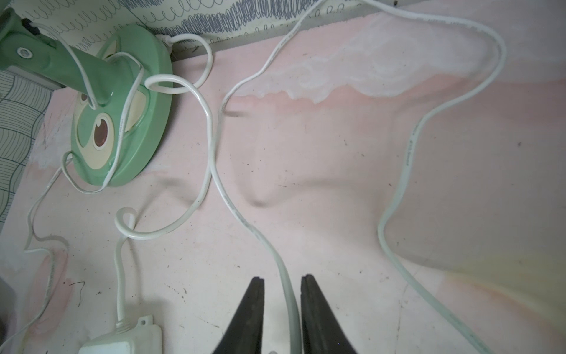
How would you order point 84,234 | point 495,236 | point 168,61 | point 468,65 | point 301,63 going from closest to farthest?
point 495,236 < point 468,65 < point 301,63 < point 168,61 < point 84,234

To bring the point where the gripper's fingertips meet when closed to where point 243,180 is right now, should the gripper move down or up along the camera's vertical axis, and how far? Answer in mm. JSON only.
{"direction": "up", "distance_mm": 46}

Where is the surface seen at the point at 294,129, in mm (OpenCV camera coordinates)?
(14, -41, 194)

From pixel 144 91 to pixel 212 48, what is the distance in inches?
4.28

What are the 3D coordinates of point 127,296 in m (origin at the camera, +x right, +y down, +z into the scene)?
(-0.175, 0.131, 0.227)

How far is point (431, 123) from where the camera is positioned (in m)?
0.149

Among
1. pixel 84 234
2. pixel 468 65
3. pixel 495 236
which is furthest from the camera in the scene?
pixel 84 234

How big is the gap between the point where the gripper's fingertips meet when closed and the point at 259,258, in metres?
0.087

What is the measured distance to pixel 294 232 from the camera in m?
0.171

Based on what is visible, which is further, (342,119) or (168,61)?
(168,61)

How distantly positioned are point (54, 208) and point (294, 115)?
0.439 m

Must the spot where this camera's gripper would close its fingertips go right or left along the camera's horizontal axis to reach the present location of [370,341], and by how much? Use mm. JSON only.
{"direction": "right", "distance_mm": 61}

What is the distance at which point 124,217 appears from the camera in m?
0.258

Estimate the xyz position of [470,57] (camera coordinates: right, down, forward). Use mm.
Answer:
(144, -83, 149)

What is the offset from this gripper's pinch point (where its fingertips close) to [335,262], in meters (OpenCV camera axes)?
(0.043, 0.013, 0.058)

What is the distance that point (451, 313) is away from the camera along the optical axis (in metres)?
0.123

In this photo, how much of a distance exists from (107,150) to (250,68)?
209 millimetres

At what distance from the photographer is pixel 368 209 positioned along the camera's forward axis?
0.153m

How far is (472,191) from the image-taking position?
0.131 m

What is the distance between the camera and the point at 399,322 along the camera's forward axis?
5.18 inches

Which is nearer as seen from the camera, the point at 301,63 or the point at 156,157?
the point at 301,63

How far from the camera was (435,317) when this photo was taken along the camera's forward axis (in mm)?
125

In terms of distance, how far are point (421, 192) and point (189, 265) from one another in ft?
0.717

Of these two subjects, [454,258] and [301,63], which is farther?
[301,63]

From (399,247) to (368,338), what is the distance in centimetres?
6.2

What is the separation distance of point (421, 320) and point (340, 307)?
0.165ft

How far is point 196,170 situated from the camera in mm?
231
